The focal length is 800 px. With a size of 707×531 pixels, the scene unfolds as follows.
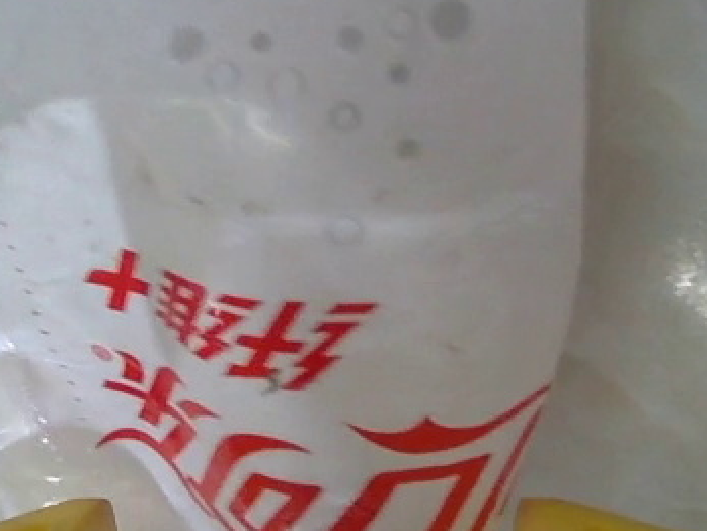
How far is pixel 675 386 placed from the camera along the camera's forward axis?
120 mm

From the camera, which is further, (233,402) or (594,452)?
(594,452)

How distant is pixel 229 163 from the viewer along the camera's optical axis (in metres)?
0.072

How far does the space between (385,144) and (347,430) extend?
0.096ft

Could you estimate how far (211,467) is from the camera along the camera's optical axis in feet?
0.286

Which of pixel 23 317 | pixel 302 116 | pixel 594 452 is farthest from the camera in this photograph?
pixel 594 452

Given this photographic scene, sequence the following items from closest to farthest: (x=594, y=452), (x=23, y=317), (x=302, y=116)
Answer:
(x=302, y=116) < (x=23, y=317) < (x=594, y=452)

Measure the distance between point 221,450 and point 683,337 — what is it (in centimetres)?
7.0

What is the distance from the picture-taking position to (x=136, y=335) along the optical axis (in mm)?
83

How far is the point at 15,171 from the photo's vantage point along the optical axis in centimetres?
8.1

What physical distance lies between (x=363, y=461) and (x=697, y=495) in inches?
2.66

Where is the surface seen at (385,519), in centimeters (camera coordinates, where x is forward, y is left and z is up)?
(8.6, -0.3, -2.7)

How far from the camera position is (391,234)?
0.073 meters

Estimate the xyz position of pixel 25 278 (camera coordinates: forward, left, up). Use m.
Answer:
(0.087, 0.036, -0.001)

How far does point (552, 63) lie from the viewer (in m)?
0.073

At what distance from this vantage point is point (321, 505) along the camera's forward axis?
85 millimetres

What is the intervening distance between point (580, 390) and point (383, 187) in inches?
2.54

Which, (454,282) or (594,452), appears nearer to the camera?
(454,282)

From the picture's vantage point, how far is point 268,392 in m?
0.080

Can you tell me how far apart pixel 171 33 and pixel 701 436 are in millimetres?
97

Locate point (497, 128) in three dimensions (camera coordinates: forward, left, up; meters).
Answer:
(0.073, -0.013, 0.012)
